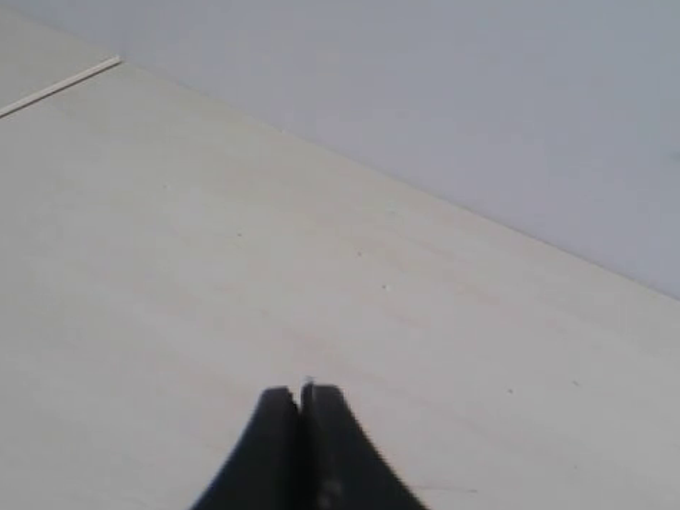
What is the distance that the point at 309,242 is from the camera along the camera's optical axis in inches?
20.69

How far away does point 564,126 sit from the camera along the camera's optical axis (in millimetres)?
593

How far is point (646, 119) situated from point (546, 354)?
20.8 centimetres

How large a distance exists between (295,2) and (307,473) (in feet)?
1.816

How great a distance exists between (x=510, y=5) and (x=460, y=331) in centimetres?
25.3

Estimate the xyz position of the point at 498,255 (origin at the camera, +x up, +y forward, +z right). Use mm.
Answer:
(-1, 613, 135)

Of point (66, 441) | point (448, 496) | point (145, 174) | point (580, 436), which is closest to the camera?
point (66, 441)

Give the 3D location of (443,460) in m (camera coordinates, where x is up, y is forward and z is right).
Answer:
(-0.113, 0.394, 0.056)

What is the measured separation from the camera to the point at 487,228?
649 millimetres

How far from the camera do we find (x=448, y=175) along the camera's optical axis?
644 mm

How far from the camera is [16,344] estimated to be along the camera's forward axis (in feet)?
1.155

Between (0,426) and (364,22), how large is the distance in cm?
42.1

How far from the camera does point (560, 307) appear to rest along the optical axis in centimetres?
57.8

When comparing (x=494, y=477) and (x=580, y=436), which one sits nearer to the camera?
(x=494, y=477)

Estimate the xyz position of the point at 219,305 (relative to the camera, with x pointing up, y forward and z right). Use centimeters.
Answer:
(-3.1, 43.1, -7.4)

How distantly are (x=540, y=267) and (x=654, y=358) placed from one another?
0.114m

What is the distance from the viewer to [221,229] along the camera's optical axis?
1.635 ft

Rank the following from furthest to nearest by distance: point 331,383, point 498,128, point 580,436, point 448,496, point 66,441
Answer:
1. point 498,128
2. point 580,436
3. point 331,383
4. point 448,496
5. point 66,441

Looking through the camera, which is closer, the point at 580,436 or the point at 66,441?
the point at 66,441

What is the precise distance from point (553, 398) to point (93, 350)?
0.293 meters

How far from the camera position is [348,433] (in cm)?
9.8

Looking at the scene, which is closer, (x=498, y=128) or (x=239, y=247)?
(x=239, y=247)

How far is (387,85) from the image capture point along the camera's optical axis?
0.610 meters
